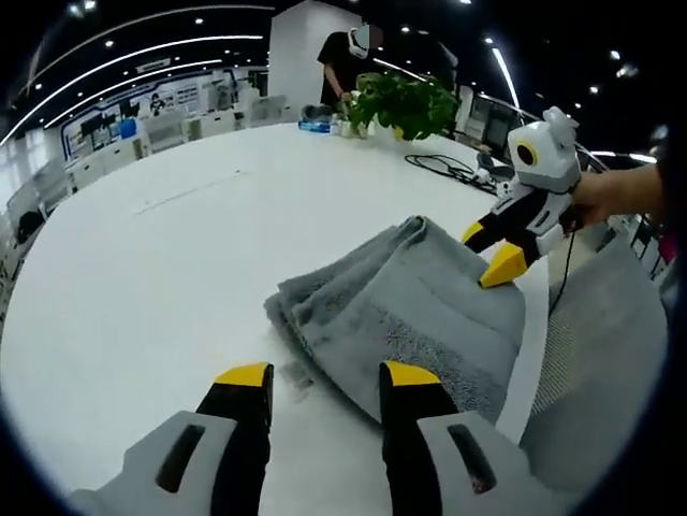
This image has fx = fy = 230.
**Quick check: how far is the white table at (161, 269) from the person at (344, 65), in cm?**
178.3

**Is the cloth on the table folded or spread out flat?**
Folded

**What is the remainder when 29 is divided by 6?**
The remainder is 5.

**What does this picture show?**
A fisheye view from a gripper shows a grey towel on a white table, with another hand-held gripper touching it and a person and a leafy green plant in the background.

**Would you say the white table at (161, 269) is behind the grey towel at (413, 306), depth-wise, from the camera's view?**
Yes.

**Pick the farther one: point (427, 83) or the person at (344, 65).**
person at (344, 65)

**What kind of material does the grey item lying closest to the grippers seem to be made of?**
Soft, fluffy fabric

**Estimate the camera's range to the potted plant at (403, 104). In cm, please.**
55.6

